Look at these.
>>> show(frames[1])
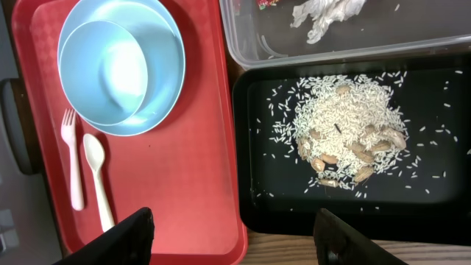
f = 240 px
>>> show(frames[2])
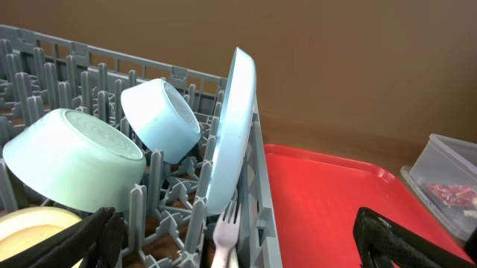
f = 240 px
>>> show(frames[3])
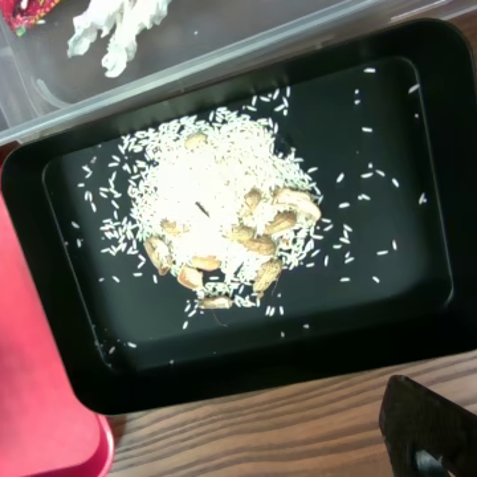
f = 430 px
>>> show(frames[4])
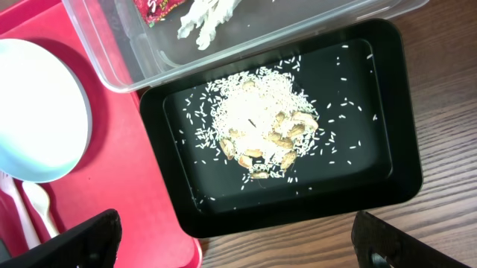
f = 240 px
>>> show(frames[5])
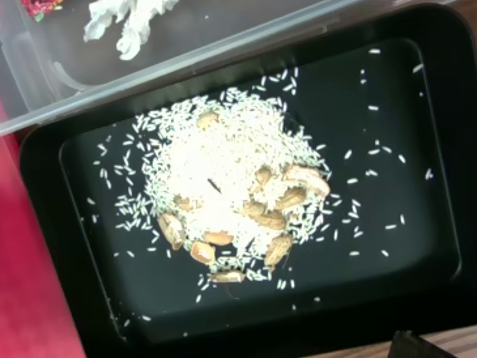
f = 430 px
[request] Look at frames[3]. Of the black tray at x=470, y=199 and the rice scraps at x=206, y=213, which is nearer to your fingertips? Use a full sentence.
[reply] In the comparison of the black tray at x=470, y=199 and the rice scraps at x=206, y=213, the gripper's nearest is the rice scraps.
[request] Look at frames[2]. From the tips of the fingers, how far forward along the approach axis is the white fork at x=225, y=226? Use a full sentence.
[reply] Counting only the direction the gripper points, the white fork at x=225, y=226 is ahead of the jaw tips by 11.3 cm.
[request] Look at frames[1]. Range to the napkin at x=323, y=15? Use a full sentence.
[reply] The image puts the napkin at x=323, y=15 at a depth of 24.0 cm.
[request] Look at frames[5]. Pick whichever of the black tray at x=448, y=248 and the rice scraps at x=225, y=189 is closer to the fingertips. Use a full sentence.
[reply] From the fingertips, the nearer of the black tray at x=448, y=248 and the rice scraps at x=225, y=189 is the rice scraps.
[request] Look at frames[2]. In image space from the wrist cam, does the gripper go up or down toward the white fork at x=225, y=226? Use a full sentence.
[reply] To line up on the white fork at x=225, y=226, the camera view shows the gripper should go down.
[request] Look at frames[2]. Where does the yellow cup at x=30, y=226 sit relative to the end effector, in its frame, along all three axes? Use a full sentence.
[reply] Expressed in the hand's own frame, the displacement to the yellow cup at x=30, y=226 is 14.7 cm to the left, 6.1 cm down and 5.2 cm forward.
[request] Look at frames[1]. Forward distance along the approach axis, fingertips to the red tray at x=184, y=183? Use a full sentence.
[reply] The forward offset of the red tray at x=184, y=183 from the gripper's fingertips along the gripper's axis is 19.7 cm.
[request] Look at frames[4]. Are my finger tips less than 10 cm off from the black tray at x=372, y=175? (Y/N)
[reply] N
